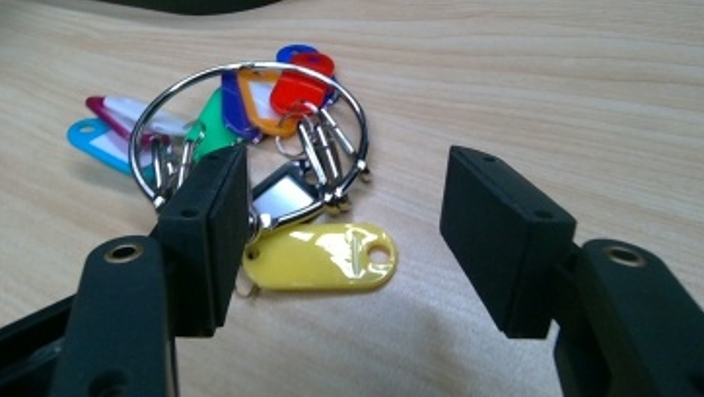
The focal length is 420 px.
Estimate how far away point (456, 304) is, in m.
0.121
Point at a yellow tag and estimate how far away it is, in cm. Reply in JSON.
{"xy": [314, 255], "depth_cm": 13.0}
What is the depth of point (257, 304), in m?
0.128
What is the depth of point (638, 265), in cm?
6.4
